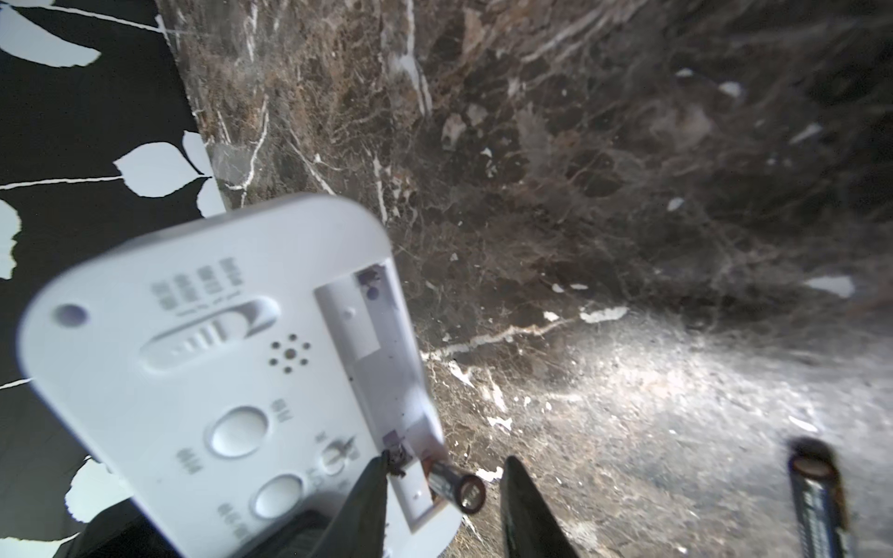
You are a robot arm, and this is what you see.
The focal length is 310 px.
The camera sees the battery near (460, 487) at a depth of 102 millimeters.
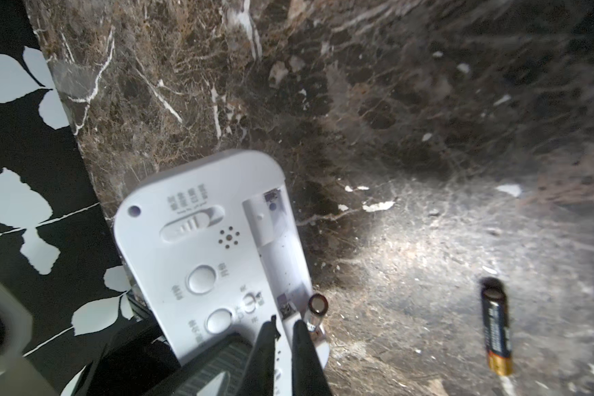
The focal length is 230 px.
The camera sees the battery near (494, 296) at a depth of 114 millimeters.
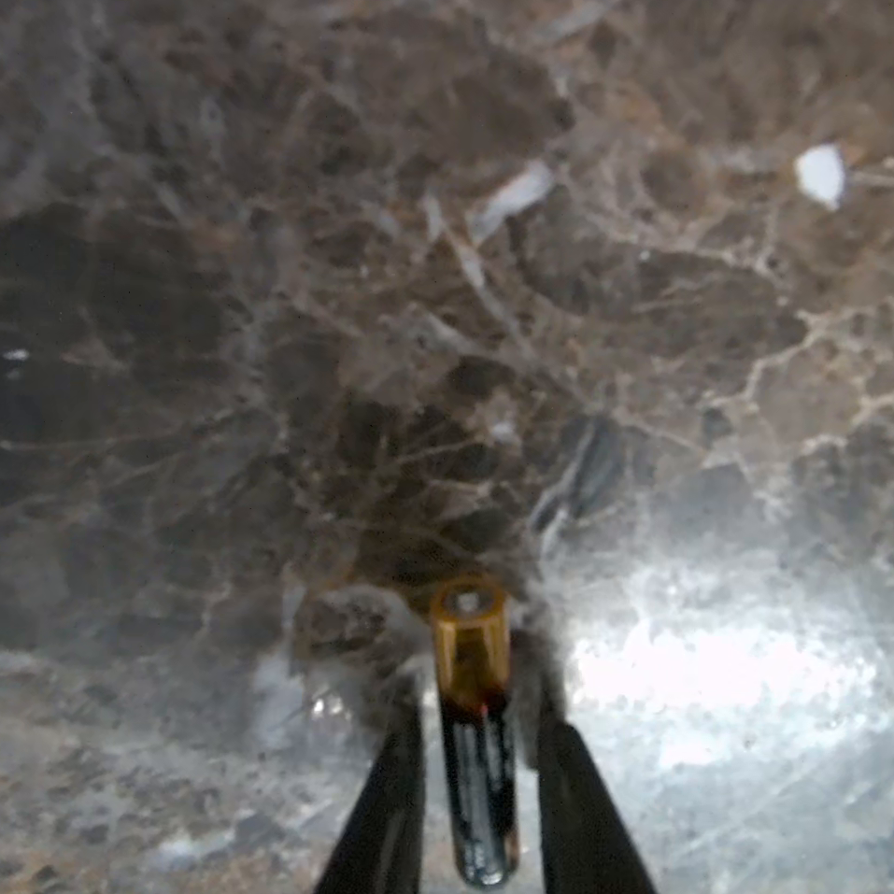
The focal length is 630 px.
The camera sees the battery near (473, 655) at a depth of 84 millimeters.
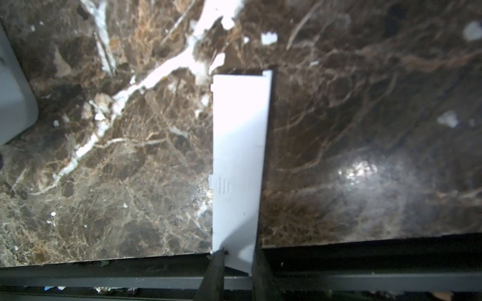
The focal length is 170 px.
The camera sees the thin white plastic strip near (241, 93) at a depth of 75 millimeters.
